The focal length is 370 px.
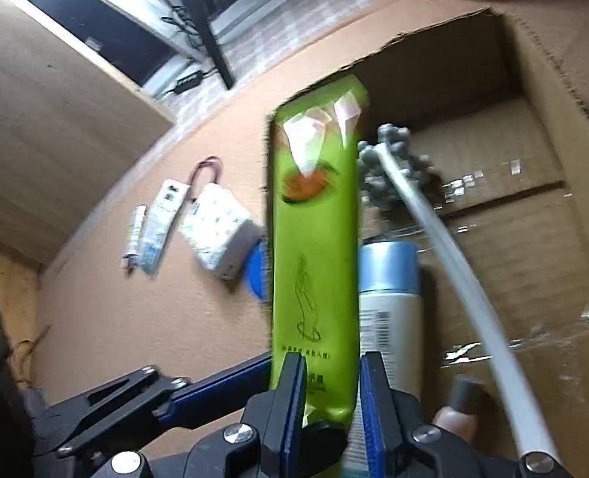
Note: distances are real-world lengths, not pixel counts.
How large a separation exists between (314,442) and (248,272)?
18.8 cm

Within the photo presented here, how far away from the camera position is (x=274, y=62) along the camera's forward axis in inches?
15.28

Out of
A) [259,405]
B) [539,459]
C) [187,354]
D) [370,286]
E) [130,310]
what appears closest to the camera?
[539,459]

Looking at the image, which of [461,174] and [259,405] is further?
[461,174]

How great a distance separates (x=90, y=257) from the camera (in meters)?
0.555

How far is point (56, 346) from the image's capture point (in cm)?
58.7

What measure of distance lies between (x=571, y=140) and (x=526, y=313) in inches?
3.60

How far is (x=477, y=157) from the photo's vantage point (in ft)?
0.657

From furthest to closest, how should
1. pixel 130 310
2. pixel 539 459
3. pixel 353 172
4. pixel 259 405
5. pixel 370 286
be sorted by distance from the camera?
pixel 130 310 → pixel 370 286 → pixel 353 172 → pixel 259 405 → pixel 539 459

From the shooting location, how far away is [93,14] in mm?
431

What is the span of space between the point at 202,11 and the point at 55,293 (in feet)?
1.998

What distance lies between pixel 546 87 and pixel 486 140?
57 millimetres

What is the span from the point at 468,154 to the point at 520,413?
0.517ft

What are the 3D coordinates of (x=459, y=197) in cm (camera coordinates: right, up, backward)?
(9.5, 2.5, -20.1)

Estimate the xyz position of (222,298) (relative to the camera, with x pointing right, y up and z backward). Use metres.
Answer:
(-0.062, -0.049, -0.310)

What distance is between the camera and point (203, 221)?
1.020 ft

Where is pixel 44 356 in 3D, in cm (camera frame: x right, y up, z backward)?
(-54.7, -23.5, -63.6)

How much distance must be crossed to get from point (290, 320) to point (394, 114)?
0.168 m

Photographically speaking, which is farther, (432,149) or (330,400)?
(432,149)

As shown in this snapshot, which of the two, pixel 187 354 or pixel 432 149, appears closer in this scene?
pixel 432 149

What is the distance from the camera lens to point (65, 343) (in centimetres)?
55.1

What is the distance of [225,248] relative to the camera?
0.286 metres

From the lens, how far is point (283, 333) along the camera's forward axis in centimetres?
13.9
